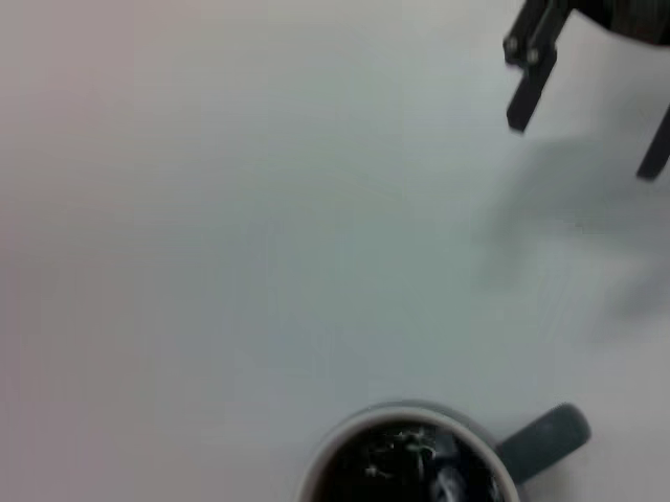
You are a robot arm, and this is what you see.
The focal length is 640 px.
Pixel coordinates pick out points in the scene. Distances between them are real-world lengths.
### How far is it from the spot at pixel x=494, y=229 over to the spot at pixel x=262, y=427?
154 millimetres.

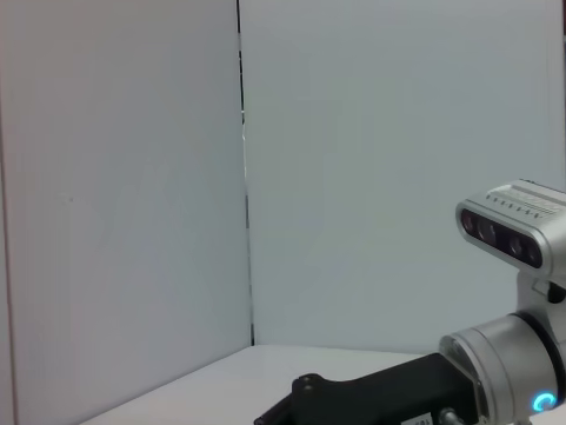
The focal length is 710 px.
### How far is it from the spot at pixel x=177, y=272 over to the spot at pixel x=495, y=143?
383 millimetres.

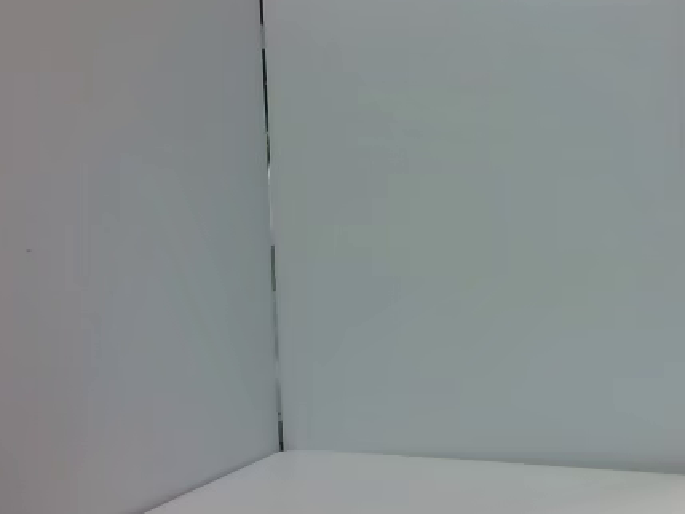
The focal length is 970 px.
### How far is it from the spot at pixel x=580, y=450 over to the spot at pixel x=348, y=339?
228 millimetres.

